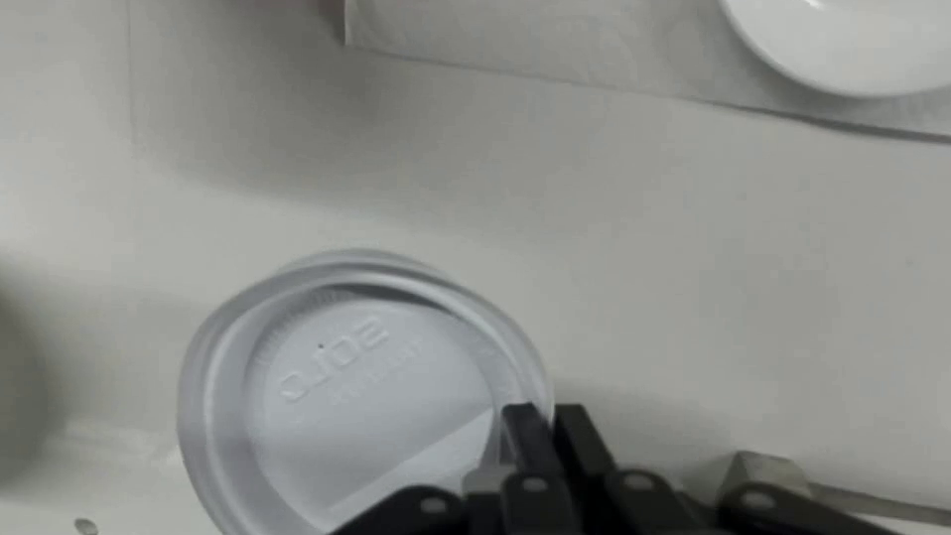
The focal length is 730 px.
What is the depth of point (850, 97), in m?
0.237
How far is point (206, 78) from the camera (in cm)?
27.0
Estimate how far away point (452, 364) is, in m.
0.186
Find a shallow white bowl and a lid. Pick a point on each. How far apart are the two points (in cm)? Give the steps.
Shallow white bowl: at (861, 48), depth ~ 22.1 cm
Lid: at (357, 365), depth ~ 18.7 cm
Gap across the image ~ 17.8 cm
Depth gap = 22.1 - 18.7 = 3.4 cm
Total distance = sqrt(gap across the image**2 + depth gap**2) = sqrt(17.8**2 + 3.4**2) = 18.1 cm
